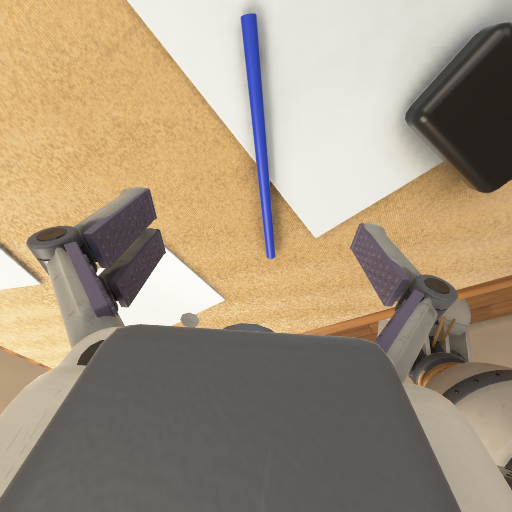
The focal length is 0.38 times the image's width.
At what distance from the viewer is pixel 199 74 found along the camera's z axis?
18.0 centimetres

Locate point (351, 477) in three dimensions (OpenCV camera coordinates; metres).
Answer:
(0.007, 0.015, 0.015)

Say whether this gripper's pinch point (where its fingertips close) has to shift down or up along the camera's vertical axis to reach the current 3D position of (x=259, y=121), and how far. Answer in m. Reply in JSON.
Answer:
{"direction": "up", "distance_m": 0.103}

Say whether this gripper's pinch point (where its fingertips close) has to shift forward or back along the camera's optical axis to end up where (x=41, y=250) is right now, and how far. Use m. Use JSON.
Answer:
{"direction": "back", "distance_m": 0.060}

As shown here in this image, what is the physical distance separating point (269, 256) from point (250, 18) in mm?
213

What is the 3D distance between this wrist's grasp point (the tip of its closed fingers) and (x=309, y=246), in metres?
0.172

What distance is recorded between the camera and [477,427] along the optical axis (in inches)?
15.11

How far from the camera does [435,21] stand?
0.514ft

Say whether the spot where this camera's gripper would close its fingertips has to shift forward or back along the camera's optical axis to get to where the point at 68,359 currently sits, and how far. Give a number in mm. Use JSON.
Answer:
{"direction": "back", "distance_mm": 89}

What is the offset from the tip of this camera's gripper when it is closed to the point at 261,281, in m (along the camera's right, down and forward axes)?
(0.008, 0.056, 0.199)

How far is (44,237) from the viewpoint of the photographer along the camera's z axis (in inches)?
2.93

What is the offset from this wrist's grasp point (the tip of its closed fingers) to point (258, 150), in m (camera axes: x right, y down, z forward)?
(0.002, -0.084, 0.072)

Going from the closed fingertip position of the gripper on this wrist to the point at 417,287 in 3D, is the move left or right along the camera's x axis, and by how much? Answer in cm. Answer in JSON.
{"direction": "right", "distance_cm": 6.4}

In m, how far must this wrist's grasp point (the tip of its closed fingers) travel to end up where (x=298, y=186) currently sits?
0.127

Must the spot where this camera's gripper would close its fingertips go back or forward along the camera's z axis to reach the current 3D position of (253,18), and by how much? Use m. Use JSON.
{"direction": "forward", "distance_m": 0.021}

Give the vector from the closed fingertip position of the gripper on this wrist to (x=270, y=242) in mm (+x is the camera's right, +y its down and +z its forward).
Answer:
(18, -1, 135)

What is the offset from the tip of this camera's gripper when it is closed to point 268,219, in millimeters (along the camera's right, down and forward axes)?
(14, -26, 116)

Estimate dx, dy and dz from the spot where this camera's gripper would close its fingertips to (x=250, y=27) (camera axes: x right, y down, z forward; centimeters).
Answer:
(-0.4, -14.8, 2.3)
